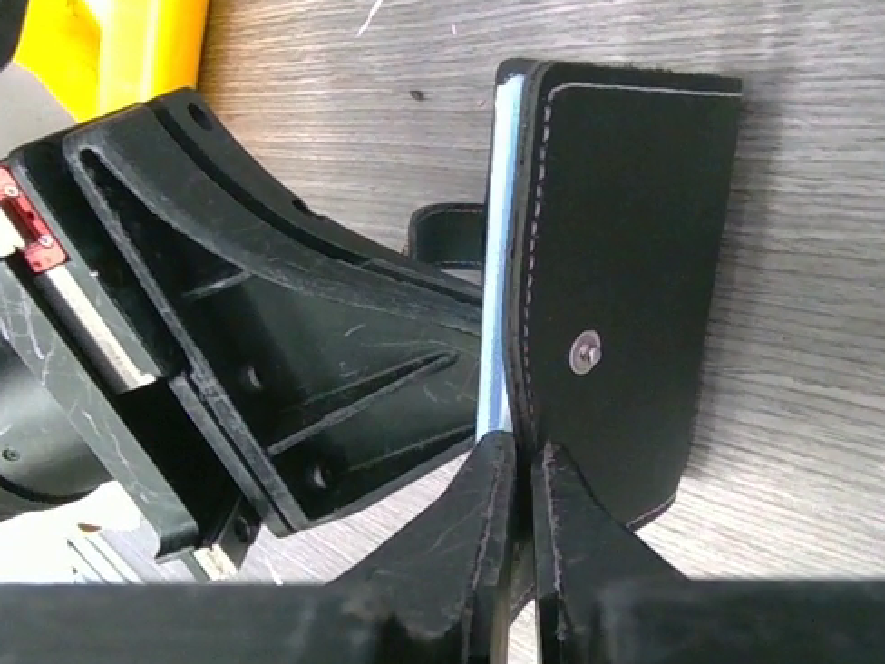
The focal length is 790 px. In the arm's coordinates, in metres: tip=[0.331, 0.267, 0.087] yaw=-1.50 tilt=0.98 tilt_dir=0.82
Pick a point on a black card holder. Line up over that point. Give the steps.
Black card holder: at (628, 129)
Going straight down, the gripper lands at: (656, 409)
Error right in the picture ≈ 0.007 m (measured in the arm's xy plane; from this camera angle, the point appears left of the landing spot)
Error up in the picture ≈ 0.060 m
Picture right, in the arm's axes = (cos(yaw), sin(yaw)) = (cos(-1.50), sin(-1.50)) = (0.071, -0.997)
Picture up, in the arm's axes = (-sin(yaw), cos(yaw)) = (0.997, 0.071)
Move = error right × picture right + error up × picture up = 0.007 × (0.071, -0.997) + 0.060 × (0.997, 0.071) = (0.060, -0.003) m
New position = tip + move = (0.331, 0.267) + (0.060, -0.003) = (0.391, 0.264) m
Distance to move = √(0.060² + (-0.003)²) = 0.060 m
Already lined up (within 0.02 m)? 0.060 ≥ 0.02, so no
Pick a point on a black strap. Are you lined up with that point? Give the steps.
Black strap: at (447, 225)
Going straight down, the gripper lands at: (656, 409)
Error right in the picture ≈ -0.080 m
Error up in the picture ≈ 0.038 m
Picture right, in the arm's axes = (cos(yaw), sin(yaw)) = (cos(-1.50), sin(-1.50)) = (0.071, -0.997)
Picture up, in the arm's axes = (-sin(yaw), cos(yaw)) = (0.997, 0.071)
Move = error right × picture right + error up × picture up = -0.080 × (0.071, -0.997) + 0.038 × (0.997, 0.071) = (0.032, 0.082) m
New position = tip + move = (0.331, 0.267) + (0.032, 0.082) = (0.363, 0.349) m
Distance to move = √(0.032² + 0.082²) = 0.088 m
Lined up (within 0.02 m)? 0.088 ≥ 0.02, so no
